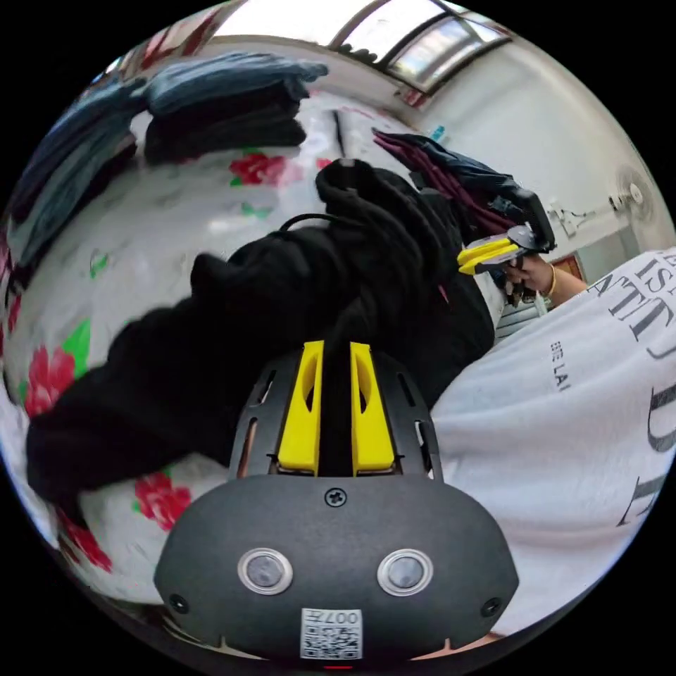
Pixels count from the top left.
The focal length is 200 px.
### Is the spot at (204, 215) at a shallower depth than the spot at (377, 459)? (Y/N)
N

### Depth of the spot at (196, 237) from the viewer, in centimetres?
20.1

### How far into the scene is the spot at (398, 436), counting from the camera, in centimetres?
6.9

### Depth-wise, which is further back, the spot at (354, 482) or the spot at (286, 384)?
spot at (286, 384)

